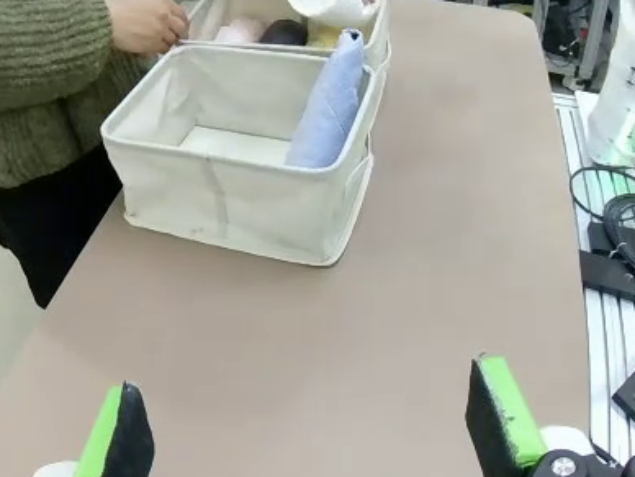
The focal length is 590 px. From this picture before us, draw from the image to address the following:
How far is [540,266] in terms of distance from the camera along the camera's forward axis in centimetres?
67.5

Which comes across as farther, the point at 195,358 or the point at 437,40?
the point at 437,40

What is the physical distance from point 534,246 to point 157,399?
1.532 ft

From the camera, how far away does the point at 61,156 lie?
778 mm

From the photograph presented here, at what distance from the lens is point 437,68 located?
97.0cm

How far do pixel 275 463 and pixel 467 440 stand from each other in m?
0.180

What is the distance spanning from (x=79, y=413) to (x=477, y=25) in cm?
97.1

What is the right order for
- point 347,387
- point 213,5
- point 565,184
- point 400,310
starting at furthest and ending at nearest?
point 213,5
point 565,184
point 400,310
point 347,387

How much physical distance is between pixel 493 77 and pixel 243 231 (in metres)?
0.544

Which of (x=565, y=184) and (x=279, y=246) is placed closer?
(x=279, y=246)

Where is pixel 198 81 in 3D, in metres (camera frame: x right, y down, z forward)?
(-0.162, -0.218, 0.792)

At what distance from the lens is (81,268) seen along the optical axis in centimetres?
66.6

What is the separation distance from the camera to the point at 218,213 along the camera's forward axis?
0.660m

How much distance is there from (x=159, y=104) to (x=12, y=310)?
4.060 feet

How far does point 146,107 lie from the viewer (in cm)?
71.4

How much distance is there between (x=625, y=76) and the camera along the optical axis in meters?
0.960

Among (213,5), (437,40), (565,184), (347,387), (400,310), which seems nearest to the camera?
(347,387)

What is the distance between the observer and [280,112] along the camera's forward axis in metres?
0.801

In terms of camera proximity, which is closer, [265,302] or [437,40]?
[265,302]

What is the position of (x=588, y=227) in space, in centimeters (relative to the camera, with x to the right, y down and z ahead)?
(44.7, -1.6, 91.1)

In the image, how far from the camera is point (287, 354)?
0.594 meters

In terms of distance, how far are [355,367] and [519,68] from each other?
66.5 centimetres

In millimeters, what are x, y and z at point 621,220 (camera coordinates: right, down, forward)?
(516, -26, 919)
